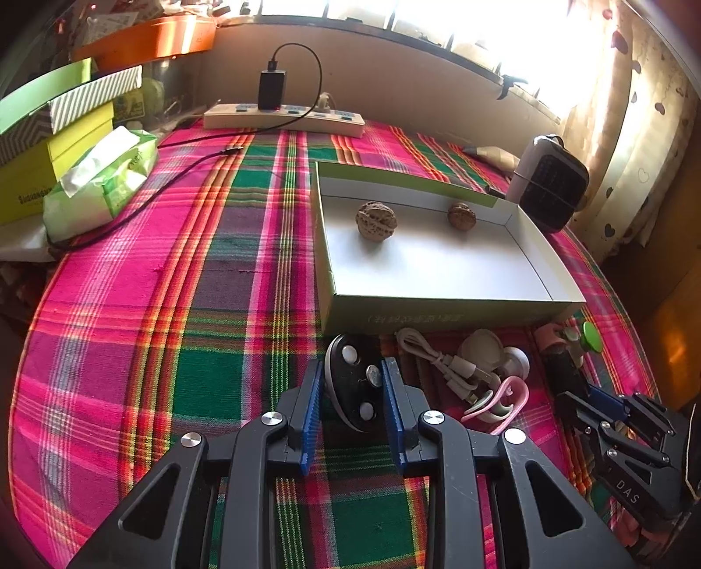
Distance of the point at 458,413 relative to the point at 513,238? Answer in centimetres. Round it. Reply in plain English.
Taking depth into account, the point at 513,238 and the point at 458,413 are 24cm apart.
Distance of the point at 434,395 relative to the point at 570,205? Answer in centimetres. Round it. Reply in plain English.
Taking depth into account, the point at 570,205 and the point at 434,395 are 36cm apart.
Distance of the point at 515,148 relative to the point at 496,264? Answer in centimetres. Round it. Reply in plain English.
Taking depth into account, the point at 496,264 and the point at 515,148 are 58cm apart.
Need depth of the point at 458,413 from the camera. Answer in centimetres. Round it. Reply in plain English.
The point at 458,413 is at a depth of 14cm.
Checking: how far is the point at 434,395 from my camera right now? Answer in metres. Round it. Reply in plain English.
The camera is separated from the point at 434,395 by 0.14m.
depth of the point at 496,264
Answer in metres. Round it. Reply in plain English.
The point at 496,264 sits 0.23m from the camera.
